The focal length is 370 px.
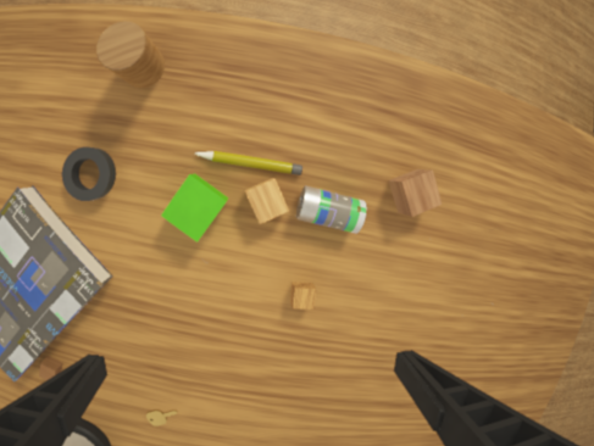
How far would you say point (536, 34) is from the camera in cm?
130.4

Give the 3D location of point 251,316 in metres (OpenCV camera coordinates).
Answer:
(-0.047, 0.099, 0.379)

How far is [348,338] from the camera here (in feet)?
1.305

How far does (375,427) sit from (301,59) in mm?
447

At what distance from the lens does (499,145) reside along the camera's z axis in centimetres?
39.0

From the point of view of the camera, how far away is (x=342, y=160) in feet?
1.205

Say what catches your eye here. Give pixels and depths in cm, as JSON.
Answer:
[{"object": "battery", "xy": [331, 210], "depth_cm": 33.9}, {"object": "cylinder", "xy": [131, 54], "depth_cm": 25.5}, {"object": "cube", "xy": [303, 295], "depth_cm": 36.0}, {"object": "pen", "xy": [253, 162], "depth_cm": 34.6}, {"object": "block", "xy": [194, 206], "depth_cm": 31.7}]

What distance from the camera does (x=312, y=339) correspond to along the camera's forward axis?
0.392 metres

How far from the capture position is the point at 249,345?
384 millimetres

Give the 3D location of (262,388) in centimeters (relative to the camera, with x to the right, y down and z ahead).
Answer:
(-3.6, 19.0, 39.4)

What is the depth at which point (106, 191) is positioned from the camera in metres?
0.331

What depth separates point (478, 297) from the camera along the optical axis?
41.5cm

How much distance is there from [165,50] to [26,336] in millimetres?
348

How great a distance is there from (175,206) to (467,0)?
1.544 metres

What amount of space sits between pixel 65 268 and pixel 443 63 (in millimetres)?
1407
